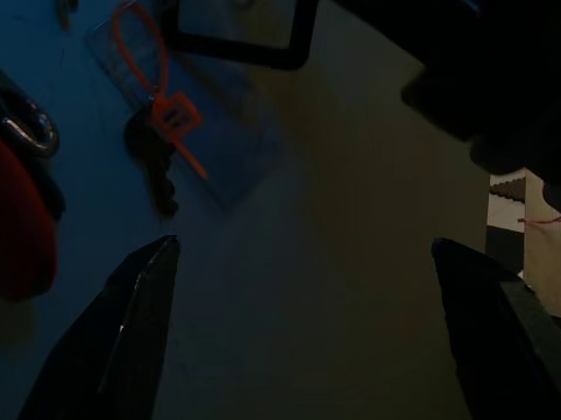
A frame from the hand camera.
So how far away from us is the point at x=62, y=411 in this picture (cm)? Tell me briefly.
6.6 cm, roughly.
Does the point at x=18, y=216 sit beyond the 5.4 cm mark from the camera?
yes
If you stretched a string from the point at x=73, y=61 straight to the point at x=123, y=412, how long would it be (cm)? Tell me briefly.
Approximately 14.3 cm.
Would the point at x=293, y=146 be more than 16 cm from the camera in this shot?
yes
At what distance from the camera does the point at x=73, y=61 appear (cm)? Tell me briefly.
17.3 cm or so.
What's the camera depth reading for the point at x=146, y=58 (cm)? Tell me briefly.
About 19.4 cm.
